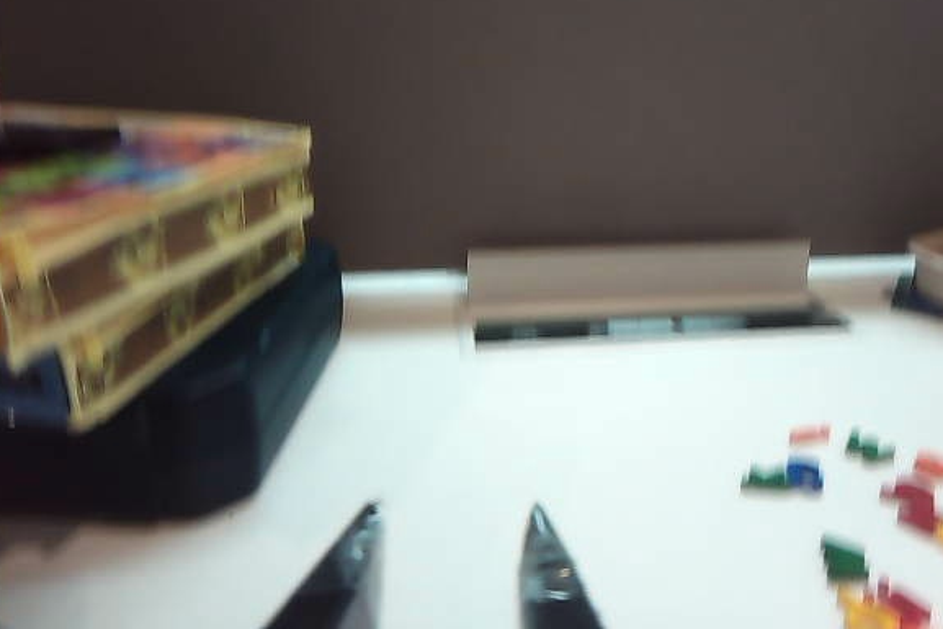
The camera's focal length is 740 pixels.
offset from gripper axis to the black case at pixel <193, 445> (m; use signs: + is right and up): (-0.184, -0.233)
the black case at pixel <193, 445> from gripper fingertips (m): 0.389
